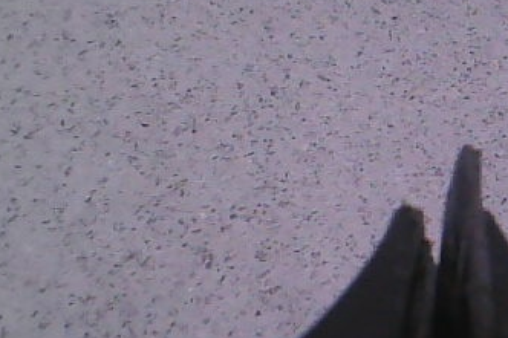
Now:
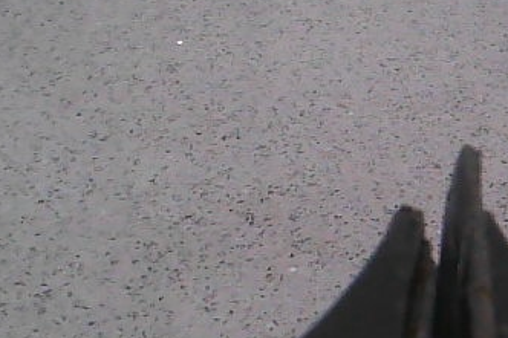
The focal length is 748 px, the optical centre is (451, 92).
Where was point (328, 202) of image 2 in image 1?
[304, 231]
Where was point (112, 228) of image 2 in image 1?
[42, 275]
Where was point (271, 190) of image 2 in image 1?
[235, 213]
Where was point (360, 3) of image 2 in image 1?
out of view
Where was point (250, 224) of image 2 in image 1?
[208, 266]
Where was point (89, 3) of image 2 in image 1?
out of view
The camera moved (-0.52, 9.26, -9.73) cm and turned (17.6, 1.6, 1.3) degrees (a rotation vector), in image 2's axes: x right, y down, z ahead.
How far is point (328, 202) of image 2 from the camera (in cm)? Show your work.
Match in image 1: (304, 231)
Lens distortion: small
Without the rotation = (304, 231) rotated by (-17.6, -1.6, -1.3) degrees = (270, 498)
Shift in y = 498 - 202 = 296 px
Pixels from centre = 498 - 92 = 406 px
Depth = (focal length * move down - pixels from centre * move ahead) / shift = (748 * 9.26 - 406 * (-9.73)) / 296 = (6926.48 - (-3950.38)) / 296 = 10876.86 / 296 = 36.7 cm
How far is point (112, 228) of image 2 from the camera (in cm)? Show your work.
Match in image 1: (42, 275)
Lens distortion: small
Without the rotation = (42, 275) rotated by (-17.6, -1.6, -1.3) degrees = (-38, 565)
Shift in y = 565 - 228 = 337 px
Pixels from centre = 565 - 92 = 473 px
Depth = (focal length * move down - pixels from centre * move ahead) / shift = (748 * 9.26 - 473 * (-9.73)) / 337 = (6926.48 - (-4602.29)) / 337 = 11528.77 / 337 = 34.2 cm
